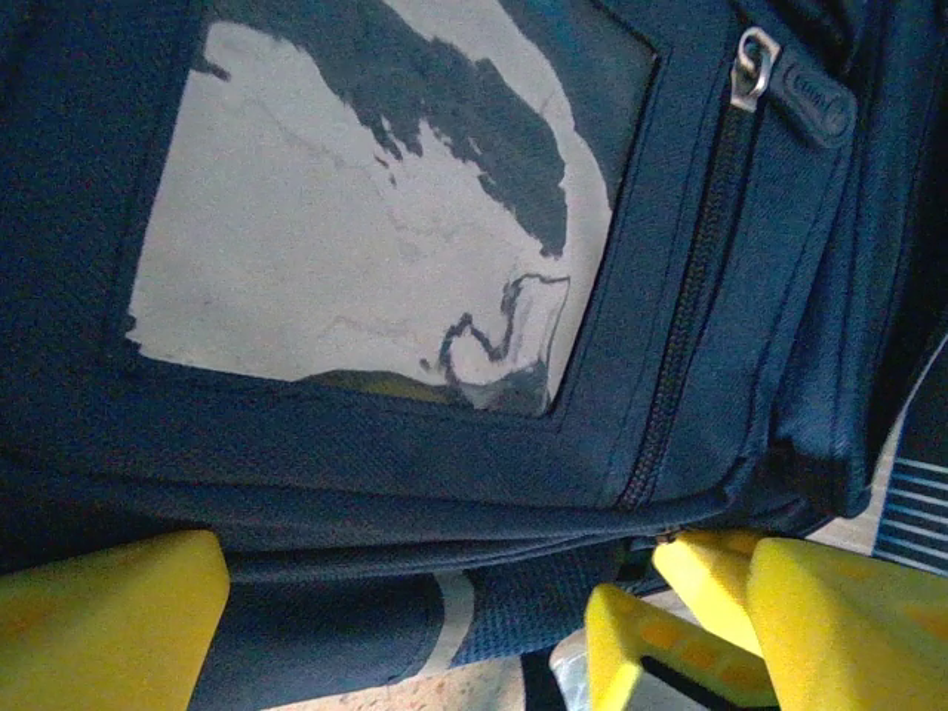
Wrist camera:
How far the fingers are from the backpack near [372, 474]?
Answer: 1.1 inches
